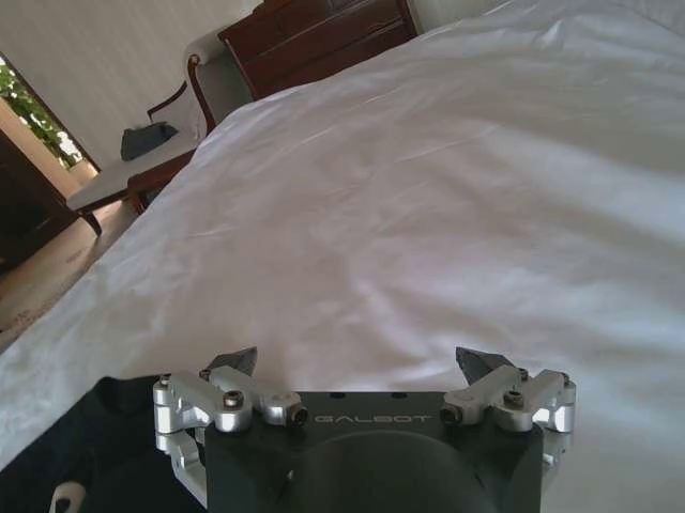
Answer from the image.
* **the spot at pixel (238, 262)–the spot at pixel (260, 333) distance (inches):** 6.5
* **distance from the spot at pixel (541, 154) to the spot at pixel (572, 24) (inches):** 15.8
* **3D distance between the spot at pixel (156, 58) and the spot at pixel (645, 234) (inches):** 146.3
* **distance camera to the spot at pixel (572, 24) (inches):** 26.2
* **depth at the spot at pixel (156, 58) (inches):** 127.8
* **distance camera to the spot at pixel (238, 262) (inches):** 21.9
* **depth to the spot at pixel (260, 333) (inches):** 16.5
